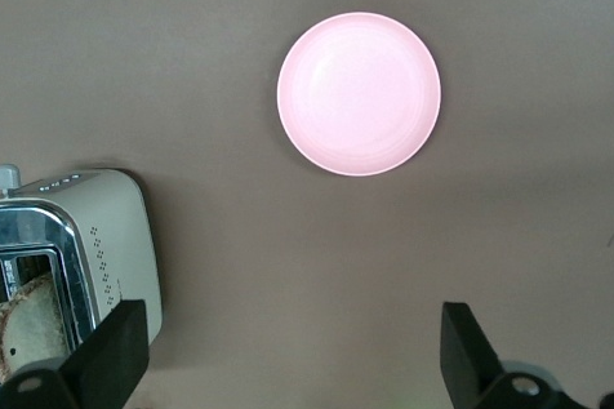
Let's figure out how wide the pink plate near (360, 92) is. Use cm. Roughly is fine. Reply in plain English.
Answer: Measured across, the pink plate near (360, 92) comes to 20 cm.
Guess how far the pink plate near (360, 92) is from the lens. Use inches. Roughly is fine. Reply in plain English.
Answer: Seen from the camera, the pink plate near (360, 92) lies at a depth of 25 in.
